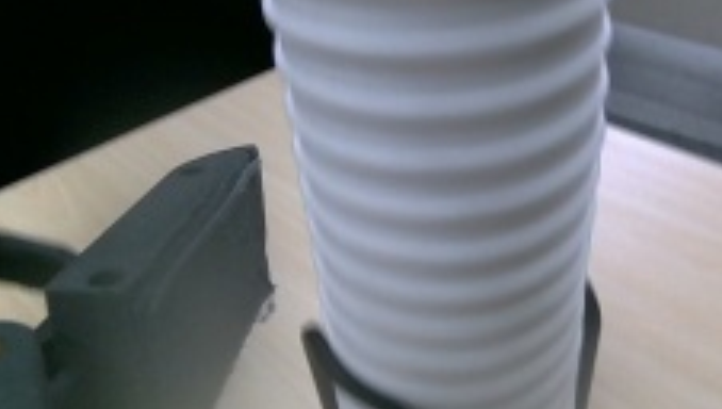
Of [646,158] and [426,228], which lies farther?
[646,158]

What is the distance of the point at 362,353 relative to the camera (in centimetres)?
20.7

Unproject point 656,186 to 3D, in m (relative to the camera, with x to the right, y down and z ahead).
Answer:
(0.215, -0.012, 0.483)

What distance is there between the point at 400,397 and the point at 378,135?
9.0 centimetres

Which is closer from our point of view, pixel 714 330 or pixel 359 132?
pixel 359 132

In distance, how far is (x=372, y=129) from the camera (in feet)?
0.503

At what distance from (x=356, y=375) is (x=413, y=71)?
0.362ft

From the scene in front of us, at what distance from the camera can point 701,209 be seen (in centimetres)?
45.8

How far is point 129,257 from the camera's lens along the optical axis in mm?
75

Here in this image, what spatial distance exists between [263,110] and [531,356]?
0.482m

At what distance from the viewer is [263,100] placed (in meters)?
0.657

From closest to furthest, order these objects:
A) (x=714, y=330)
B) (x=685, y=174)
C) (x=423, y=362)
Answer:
(x=423, y=362) → (x=714, y=330) → (x=685, y=174)

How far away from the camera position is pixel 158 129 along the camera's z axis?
0.634 metres

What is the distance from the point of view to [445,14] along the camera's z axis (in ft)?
0.432

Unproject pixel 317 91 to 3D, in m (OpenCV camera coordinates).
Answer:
(-0.009, -0.025, 0.155)

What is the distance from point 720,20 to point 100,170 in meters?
1.444

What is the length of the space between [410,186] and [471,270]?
0.029 m

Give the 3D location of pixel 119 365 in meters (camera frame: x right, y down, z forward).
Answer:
(-0.023, 0.015, 0.072)

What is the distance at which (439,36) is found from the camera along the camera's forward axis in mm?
135

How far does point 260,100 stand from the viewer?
658 mm

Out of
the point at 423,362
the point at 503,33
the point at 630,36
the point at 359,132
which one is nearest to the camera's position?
the point at 503,33

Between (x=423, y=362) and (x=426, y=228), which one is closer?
(x=426, y=228)

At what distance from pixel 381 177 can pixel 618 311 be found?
285 millimetres
